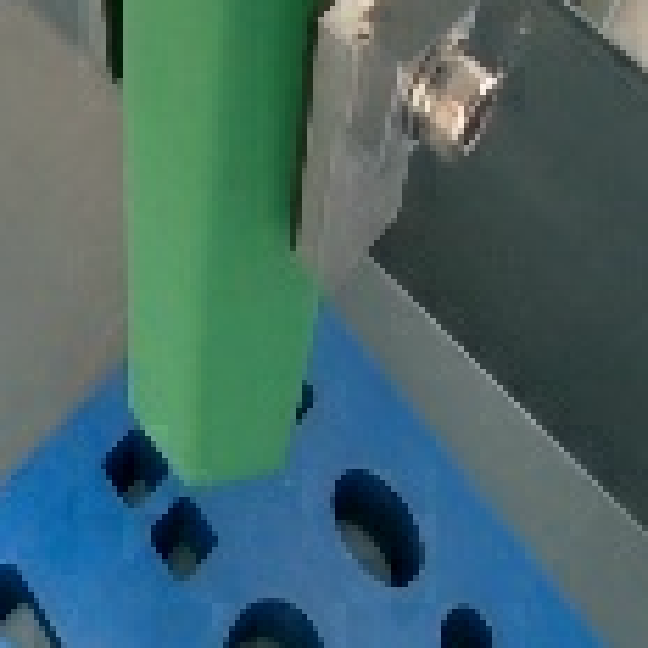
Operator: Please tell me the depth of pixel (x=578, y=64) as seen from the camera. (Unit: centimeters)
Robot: 39.9cm.
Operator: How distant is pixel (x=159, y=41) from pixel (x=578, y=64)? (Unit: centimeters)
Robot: 31.1cm.
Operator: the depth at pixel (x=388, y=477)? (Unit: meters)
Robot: 0.402m.
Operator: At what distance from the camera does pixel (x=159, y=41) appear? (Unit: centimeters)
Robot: 12.3cm.
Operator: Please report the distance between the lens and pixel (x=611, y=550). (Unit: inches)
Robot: 18.2in.
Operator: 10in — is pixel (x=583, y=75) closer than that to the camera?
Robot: No.
